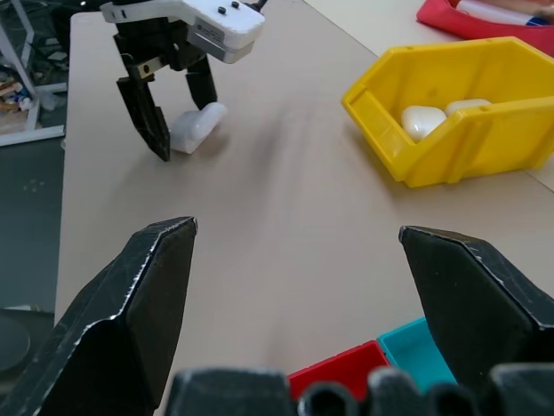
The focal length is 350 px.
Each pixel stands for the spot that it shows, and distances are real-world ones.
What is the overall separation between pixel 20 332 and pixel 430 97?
0.472 m

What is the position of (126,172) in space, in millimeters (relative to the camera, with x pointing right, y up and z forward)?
(-135, 32, 313)

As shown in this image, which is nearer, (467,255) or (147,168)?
(467,255)

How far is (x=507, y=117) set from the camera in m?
0.256

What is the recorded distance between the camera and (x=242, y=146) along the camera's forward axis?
34.2 centimetres

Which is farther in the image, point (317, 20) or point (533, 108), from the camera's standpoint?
point (317, 20)

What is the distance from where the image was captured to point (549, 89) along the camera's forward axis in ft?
1.038

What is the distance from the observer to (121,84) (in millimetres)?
276

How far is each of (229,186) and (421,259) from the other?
22.7 centimetres

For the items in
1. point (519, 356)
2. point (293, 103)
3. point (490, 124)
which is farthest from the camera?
point (293, 103)

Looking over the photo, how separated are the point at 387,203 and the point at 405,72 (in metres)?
0.136

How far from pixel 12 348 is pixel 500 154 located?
0.470m

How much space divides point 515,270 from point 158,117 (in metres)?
0.286

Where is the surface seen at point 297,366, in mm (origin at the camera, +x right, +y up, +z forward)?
(11, -90, 198)

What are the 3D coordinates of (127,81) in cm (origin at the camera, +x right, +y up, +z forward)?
(-11.6, 9.8, 27.1)

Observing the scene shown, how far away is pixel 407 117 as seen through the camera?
0.340 m

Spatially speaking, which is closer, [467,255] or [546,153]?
[467,255]

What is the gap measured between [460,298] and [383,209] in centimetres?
21.5

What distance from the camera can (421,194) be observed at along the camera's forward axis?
0.293 meters

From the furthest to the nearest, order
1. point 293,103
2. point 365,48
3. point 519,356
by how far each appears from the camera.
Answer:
point 365,48 > point 293,103 > point 519,356

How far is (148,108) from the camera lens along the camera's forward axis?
0.934 feet

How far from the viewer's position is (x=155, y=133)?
0.299 metres

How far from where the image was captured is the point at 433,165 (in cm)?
27.8
